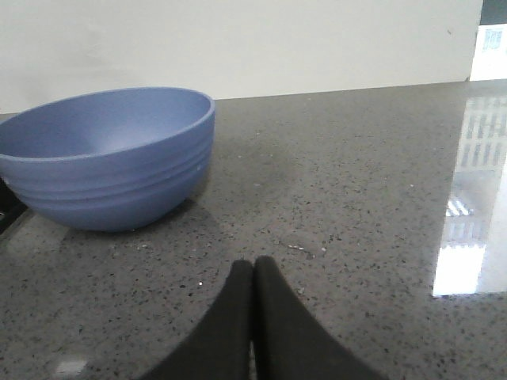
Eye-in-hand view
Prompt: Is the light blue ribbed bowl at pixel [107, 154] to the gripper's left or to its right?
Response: Left.

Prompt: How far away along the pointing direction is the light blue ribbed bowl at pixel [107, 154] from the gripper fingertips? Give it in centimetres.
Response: 9.8 cm.

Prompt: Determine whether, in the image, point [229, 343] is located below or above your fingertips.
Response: Below.

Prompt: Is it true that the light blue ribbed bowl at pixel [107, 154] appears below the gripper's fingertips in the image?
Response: No.

